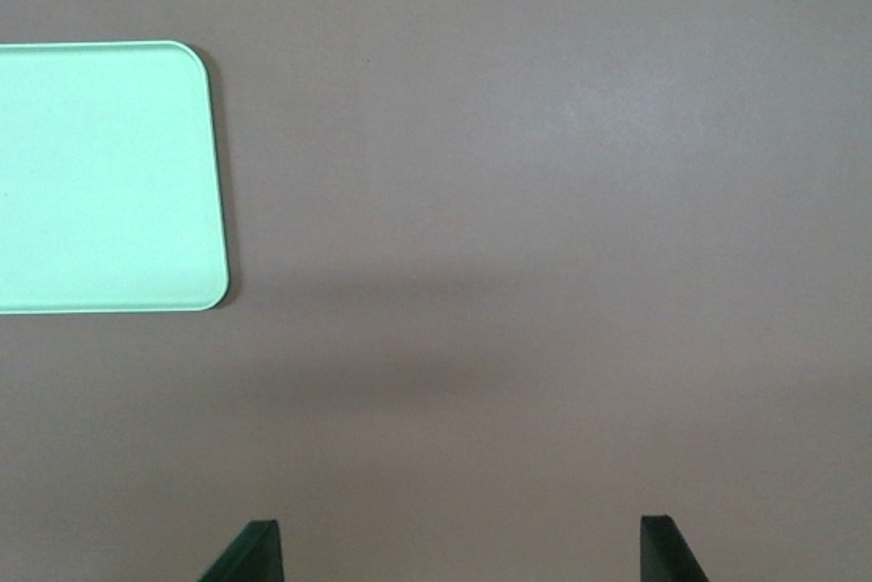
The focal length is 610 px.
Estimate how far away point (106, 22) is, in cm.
58.9
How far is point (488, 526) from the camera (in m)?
0.690
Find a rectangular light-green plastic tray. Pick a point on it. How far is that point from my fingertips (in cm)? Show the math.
Where the fingertips would meet: pixel (462, 526), depth ≈ 16.4 cm
Rectangular light-green plastic tray: pixel (108, 199), depth ≈ 62.2 cm
Ahead = object depth - fingertip depth = 62.2 - 16.4 = 45.8 cm
Right of the fingertips ≈ -39.5 cm
Down from the fingertips ≈ -16.7 cm
Total distance = √(ahead² + right² + down²) = √(45.8² + (-39.5)² + (-16.7)²) = 62.7 cm
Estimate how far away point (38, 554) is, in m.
0.715
